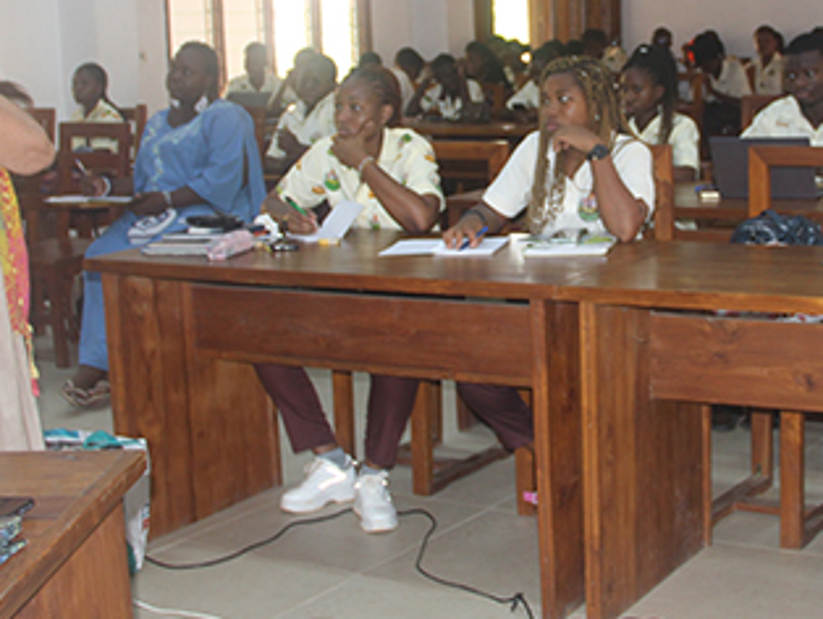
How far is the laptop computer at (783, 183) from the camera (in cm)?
487.9
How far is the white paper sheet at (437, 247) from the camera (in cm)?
351.4
